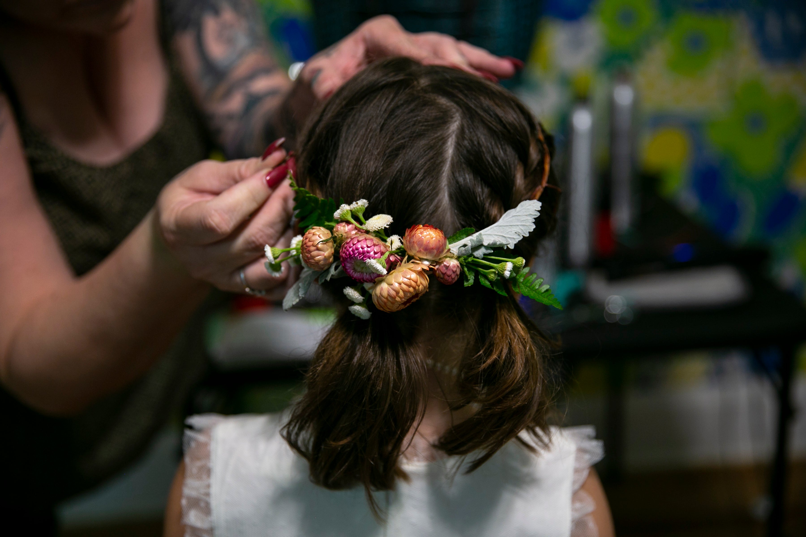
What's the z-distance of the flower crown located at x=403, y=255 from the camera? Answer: Close to 58.2 cm.
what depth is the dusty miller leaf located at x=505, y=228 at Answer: Estimated at 58.1 cm.
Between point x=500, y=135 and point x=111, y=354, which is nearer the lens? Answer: Going with point x=500, y=135.
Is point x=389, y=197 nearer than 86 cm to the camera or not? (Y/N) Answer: Y
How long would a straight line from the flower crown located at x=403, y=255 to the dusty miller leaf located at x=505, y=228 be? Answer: About 6.7 cm apart.
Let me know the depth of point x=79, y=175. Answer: Roughly 84.6 cm from the viewpoint.
